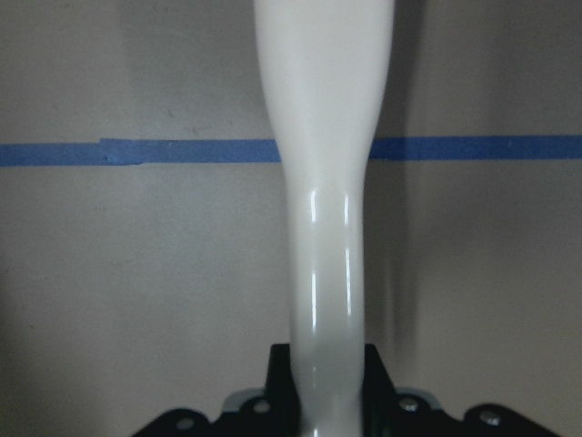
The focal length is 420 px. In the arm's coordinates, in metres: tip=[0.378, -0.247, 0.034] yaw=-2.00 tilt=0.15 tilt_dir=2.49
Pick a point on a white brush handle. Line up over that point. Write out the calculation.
White brush handle: pixel (324, 49)
Going straight down, the gripper lands at: (324, 371)
Offset right in the image ≈ 0.000 m
Offset up in the image ≈ 0.112 m
Image right, in the arm's axes = (cos(yaw), sin(yaw)) = (cos(-2.00), sin(-2.00)) = (-0.416, -0.909)
Image up, in the arm's axes = (-sin(yaw), cos(yaw)) = (0.909, -0.416)
Move = offset right × image right + offset up × image up = 0.000 × (-0.416, -0.909) + 0.112 × (0.909, -0.416) = (0.102, -0.047) m
Goal = tip + move = (0.378, -0.247) + (0.102, -0.047) = (0.480, -0.294) m
Length of the move = √(0.102² + (-0.047)²) = 0.112 m
Already lined up (within 0.02 m)? 0.112 ≥ 0.02, so no
